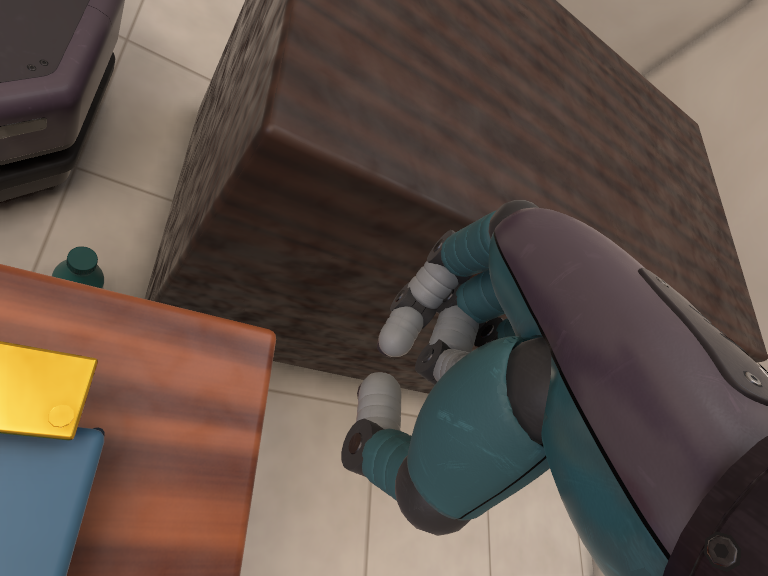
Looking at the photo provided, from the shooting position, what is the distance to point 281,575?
29.42 inches

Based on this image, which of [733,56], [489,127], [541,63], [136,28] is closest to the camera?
[489,127]

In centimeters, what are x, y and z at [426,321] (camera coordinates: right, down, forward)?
(1.7, 1.3, 18.8)

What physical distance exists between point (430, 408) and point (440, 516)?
0.096 feet

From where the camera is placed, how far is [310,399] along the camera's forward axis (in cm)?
87.2

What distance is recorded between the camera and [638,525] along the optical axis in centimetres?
6.8

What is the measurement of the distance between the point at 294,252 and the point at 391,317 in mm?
312

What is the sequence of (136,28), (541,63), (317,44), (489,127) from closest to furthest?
1. (317,44)
2. (489,127)
3. (541,63)
4. (136,28)

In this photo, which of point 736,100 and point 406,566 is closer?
point 406,566

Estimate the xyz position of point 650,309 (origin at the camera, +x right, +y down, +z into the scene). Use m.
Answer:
(0.050, 0.004, 0.090)

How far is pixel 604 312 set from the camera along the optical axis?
9.0cm

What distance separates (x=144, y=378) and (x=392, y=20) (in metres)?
0.379

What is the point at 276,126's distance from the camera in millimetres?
330

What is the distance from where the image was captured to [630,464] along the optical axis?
7.1cm

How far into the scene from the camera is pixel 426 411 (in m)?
0.111

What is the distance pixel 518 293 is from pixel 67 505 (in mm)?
234

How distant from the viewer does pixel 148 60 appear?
35.94 inches

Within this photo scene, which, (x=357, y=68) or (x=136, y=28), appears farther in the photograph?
(x=136, y=28)

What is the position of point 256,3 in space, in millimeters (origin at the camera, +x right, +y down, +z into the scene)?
(-154, -344, 576)

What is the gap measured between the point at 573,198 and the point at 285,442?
60.1cm

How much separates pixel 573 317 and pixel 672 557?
0.042 meters

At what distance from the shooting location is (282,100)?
340 mm

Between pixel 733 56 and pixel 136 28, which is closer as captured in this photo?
pixel 136 28
